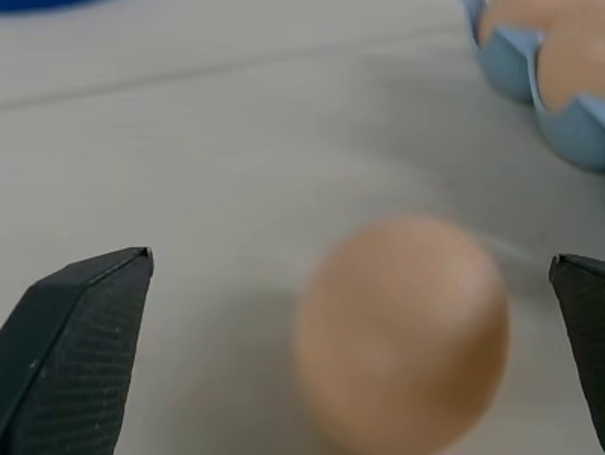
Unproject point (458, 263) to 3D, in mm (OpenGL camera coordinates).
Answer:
(26, -6, -99)

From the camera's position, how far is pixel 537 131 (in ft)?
0.67

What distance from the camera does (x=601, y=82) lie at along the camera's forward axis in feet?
0.52

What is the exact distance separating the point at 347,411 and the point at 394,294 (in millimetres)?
20

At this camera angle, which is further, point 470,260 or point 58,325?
point 470,260

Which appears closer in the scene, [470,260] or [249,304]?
[470,260]

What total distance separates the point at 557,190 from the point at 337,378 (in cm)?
11.8

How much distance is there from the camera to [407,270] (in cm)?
9.6

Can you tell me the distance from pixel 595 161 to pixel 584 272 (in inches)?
3.48

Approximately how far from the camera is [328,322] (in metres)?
0.10

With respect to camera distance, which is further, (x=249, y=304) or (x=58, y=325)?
(x=249, y=304)

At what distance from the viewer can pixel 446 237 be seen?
0.10 meters

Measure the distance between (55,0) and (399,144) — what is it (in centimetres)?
16.8

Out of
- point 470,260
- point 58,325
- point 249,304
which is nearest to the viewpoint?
point 58,325

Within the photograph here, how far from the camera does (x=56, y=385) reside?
0.214ft

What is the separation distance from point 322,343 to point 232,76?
0.486 ft

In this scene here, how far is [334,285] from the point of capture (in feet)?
0.33

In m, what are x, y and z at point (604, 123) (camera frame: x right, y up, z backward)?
(0.077, 0.027, -0.150)

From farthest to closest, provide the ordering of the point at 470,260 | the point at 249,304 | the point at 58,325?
the point at 249,304 → the point at 470,260 → the point at 58,325

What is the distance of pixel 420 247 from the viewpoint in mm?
101

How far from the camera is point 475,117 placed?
209mm

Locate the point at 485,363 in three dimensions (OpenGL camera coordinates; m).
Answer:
(0.029, -0.022, -0.095)
